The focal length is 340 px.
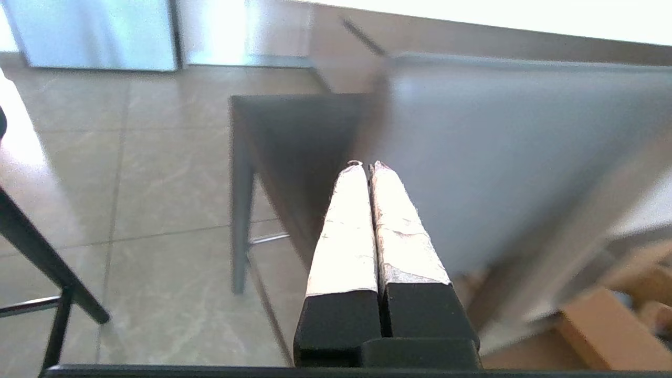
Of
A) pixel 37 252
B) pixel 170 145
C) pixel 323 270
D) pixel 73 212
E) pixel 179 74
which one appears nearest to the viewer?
pixel 323 270

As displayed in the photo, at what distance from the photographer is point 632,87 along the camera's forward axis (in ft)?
0.963

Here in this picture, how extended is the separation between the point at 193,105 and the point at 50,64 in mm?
669

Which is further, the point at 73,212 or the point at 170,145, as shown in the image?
the point at 170,145

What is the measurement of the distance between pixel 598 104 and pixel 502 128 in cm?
10.8

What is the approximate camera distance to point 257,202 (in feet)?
3.971

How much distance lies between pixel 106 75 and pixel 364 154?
1.907 m

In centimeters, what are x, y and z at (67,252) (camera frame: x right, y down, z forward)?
(-74.0, 16.4, 92.3)

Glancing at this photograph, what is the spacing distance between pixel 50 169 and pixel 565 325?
5.622ft

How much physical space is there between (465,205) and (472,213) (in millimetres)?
21

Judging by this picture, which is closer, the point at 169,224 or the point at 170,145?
the point at 169,224

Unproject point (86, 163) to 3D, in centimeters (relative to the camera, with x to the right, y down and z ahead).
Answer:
(-88.6, -10.2, 119.1)

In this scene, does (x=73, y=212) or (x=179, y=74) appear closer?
(x=73, y=212)

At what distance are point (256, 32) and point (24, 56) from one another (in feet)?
3.586

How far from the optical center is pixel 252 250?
1.050 meters

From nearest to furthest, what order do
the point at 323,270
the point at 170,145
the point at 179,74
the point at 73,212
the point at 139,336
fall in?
the point at 323,270
the point at 139,336
the point at 73,212
the point at 170,145
the point at 179,74

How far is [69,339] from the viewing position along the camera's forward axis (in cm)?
76.2

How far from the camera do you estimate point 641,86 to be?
300mm

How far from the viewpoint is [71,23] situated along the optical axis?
1.478 m

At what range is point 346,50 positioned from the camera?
61.90 inches

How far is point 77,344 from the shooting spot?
2.483ft

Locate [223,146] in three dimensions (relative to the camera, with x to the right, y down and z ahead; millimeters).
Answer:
(-477, -195, 1429)

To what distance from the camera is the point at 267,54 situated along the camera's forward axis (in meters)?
1.973
